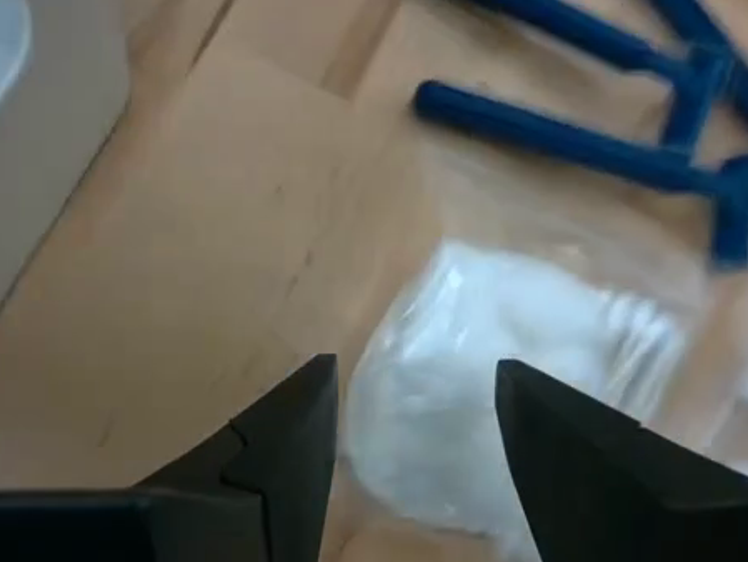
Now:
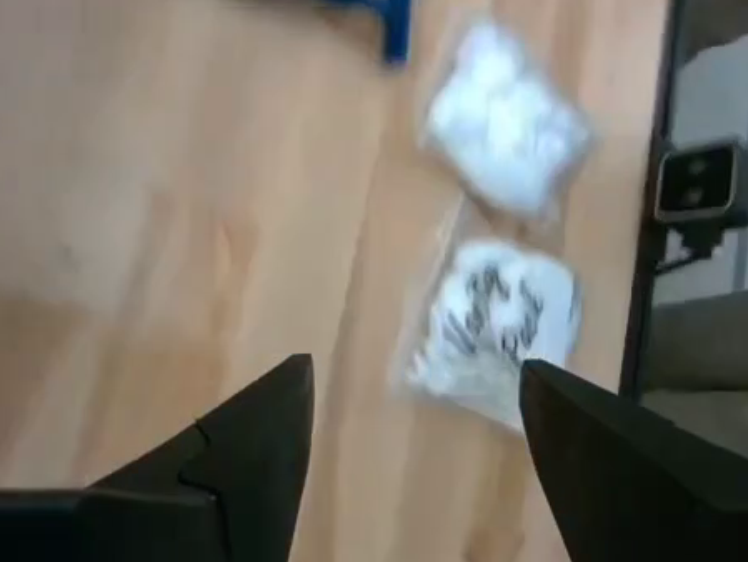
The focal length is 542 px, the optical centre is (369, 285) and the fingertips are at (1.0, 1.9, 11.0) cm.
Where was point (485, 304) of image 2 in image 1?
out of view
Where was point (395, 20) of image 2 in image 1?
[735, 207]
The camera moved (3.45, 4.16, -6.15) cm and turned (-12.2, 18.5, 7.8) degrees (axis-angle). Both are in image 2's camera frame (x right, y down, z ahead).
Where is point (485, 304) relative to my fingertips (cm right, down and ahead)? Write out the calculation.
Same point in image 1: out of view, so can't triangulate
Depth by eye ≈ 24.9 cm
Right of the camera = (x − centre x) × depth / focal length = (485 − 369) × 24.9 / 542 = 5.3 cm
Down from the camera = (y − centre y) × depth / focal length = (304 − 285) × 24.9 / 542 = 0.9 cm
From the fingertips = (right, down, depth) − fingertips = (5.3, 0.9, 24.9) − (1.0, 1.9, 11.0) = (4.3, -1.0, 13.9) cm
Between the fingers? no
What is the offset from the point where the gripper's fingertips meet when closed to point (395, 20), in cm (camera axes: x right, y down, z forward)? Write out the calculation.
Same point in image 1: (735, 207)
Lens distortion: small
Without the rotation = (735, 207) rotated by (12.2, -18.5, -7.8) degrees = (513, 69)
Shift in x = 513 − 395 = 118 px
Pixels from centre = 513 − 369 = 144 px
Depth = (focal length × move right − pixels from centre × move ahead) / shift = (542 × 3.45 − 144 × (-6.15)) / 118 = (1869.9 − (-885.6)) / 118 = 2755.5 / 118 = 23.4 cm
Right of the camera = (x − centre x) × depth / focal length = (395 − 369) × 23.4 / 542 = 1.1 cm
Down from the camera = (y − centre y) × depth / focal length = (20 − 285) × 23.4 / 542 = -11.4 cm
From the fingertips = (right, down, depth) − fingertips = (1.1, -11.4, 23.4) − (1.0, 1.9, 11.0) = (0.1, -13.3, 12.4) cm
Between the fingers? no
